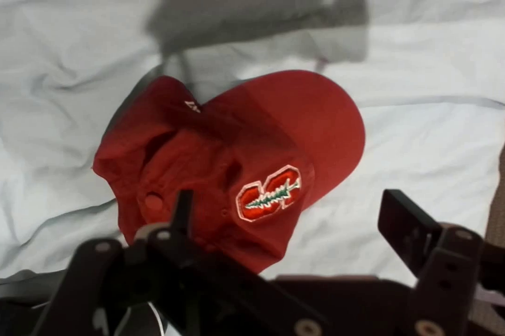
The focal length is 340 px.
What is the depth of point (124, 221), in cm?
32.2
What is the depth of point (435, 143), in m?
0.329
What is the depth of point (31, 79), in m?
0.283
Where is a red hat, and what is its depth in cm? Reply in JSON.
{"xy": [261, 148], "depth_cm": 23.9}
